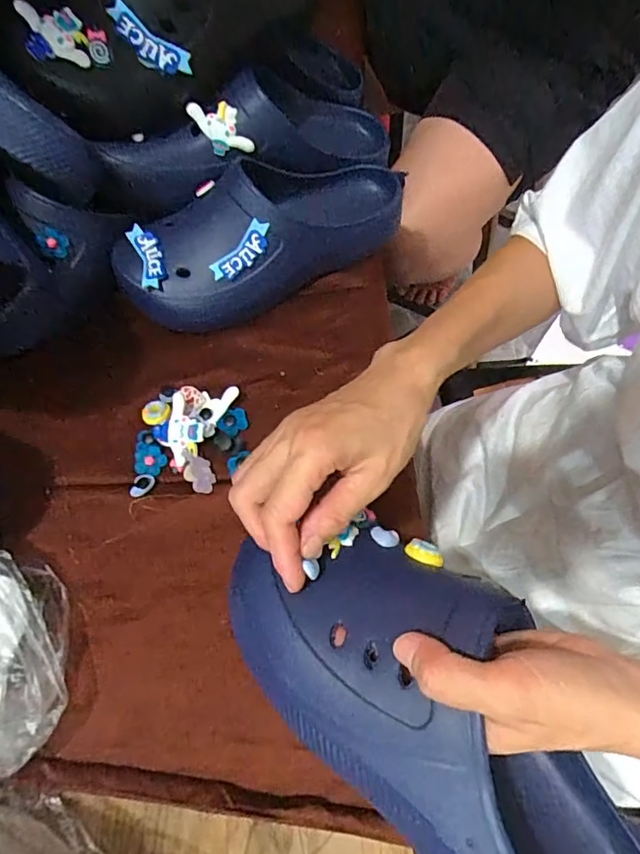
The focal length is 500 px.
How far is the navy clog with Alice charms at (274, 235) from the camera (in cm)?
46.2
